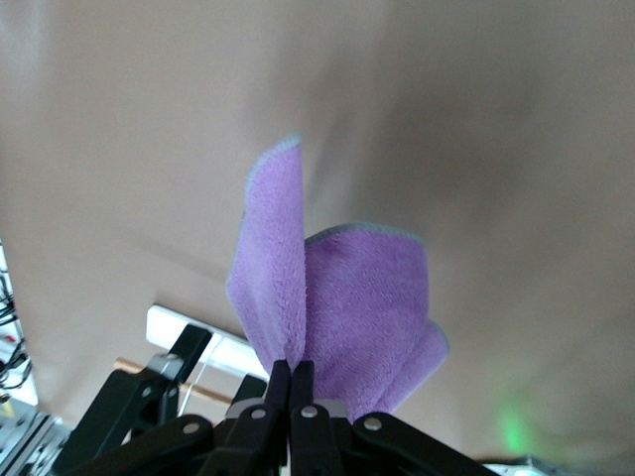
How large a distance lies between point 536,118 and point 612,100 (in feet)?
0.184

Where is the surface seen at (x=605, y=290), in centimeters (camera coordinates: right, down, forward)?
(31.0, 5.5, 41.2)

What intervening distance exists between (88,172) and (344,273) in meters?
0.425

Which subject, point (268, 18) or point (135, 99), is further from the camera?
point (135, 99)

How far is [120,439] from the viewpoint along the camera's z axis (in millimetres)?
330

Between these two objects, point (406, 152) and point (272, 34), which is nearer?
point (272, 34)

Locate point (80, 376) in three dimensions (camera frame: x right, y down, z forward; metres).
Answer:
(-0.527, 0.302, 0.839)

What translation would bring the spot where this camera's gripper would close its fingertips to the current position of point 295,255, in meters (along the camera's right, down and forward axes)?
(0.000, -0.053, 0.005)

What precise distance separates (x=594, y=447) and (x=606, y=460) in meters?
0.040

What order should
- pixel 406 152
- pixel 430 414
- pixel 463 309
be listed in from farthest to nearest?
pixel 430 414
pixel 463 309
pixel 406 152

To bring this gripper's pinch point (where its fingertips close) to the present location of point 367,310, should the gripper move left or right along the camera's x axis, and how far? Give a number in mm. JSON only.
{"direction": "right", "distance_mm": 34}

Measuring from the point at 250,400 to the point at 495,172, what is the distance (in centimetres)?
32.3

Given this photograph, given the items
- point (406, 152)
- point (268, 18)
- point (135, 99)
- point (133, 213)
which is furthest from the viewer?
point (133, 213)

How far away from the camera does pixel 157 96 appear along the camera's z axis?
39.4cm

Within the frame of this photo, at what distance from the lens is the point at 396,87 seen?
341mm

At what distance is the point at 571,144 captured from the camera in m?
0.338

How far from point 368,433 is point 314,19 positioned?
325 millimetres

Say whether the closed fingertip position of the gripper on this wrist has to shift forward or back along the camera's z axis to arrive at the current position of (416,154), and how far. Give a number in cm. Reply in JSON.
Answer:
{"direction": "forward", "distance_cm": 20.6}

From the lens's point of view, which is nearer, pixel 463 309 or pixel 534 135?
pixel 534 135

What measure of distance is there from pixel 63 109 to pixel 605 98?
538 millimetres

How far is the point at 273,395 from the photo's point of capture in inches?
5.13

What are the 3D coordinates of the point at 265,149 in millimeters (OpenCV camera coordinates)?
(-57, -95, 403)

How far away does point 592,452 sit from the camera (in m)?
0.590

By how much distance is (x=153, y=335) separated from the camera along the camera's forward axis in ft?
2.131

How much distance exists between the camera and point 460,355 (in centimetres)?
52.2

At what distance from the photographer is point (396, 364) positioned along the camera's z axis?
0.185 metres

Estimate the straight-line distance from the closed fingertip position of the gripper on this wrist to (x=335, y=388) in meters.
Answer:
0.020
